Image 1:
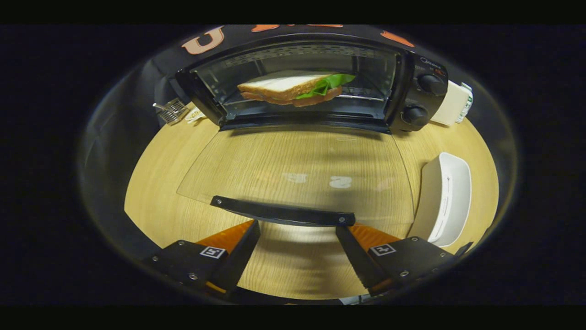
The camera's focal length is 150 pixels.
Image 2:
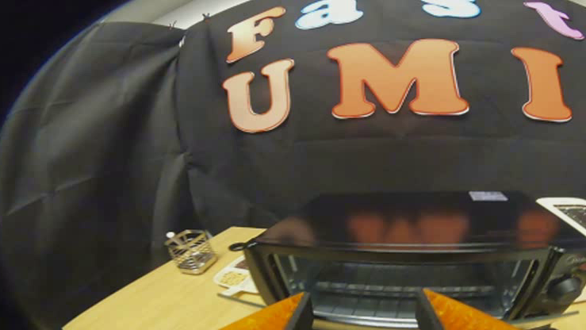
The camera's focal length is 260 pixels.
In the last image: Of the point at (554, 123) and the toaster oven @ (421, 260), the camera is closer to the toaster oven @ (421, 260).
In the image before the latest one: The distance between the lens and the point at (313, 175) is 20 cm.
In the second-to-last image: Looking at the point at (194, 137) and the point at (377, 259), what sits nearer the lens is the point at (377, 259).
